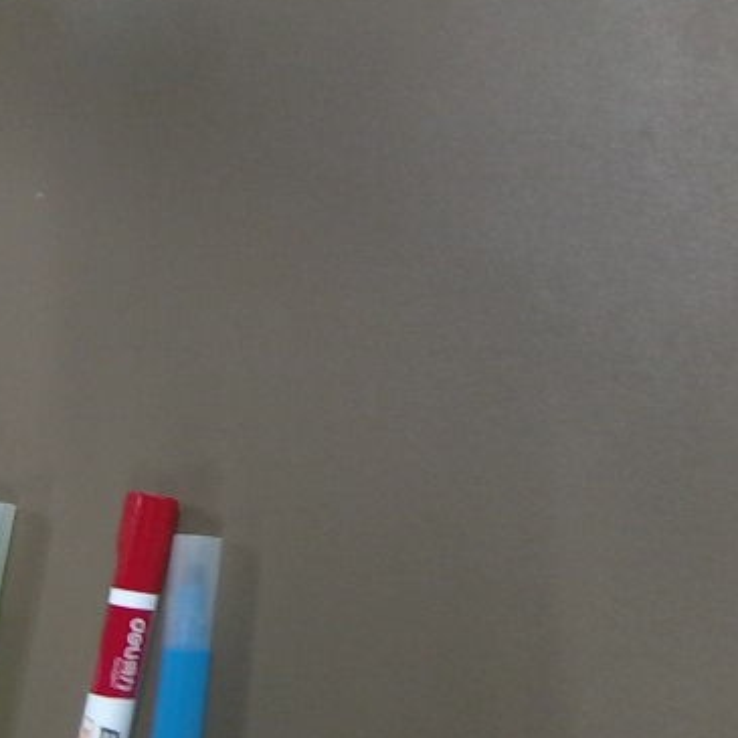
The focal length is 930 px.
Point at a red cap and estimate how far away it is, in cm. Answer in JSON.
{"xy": [148, 526], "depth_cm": 29.3}
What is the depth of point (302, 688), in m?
0.291
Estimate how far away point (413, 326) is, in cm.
30.5
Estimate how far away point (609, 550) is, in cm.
28.5
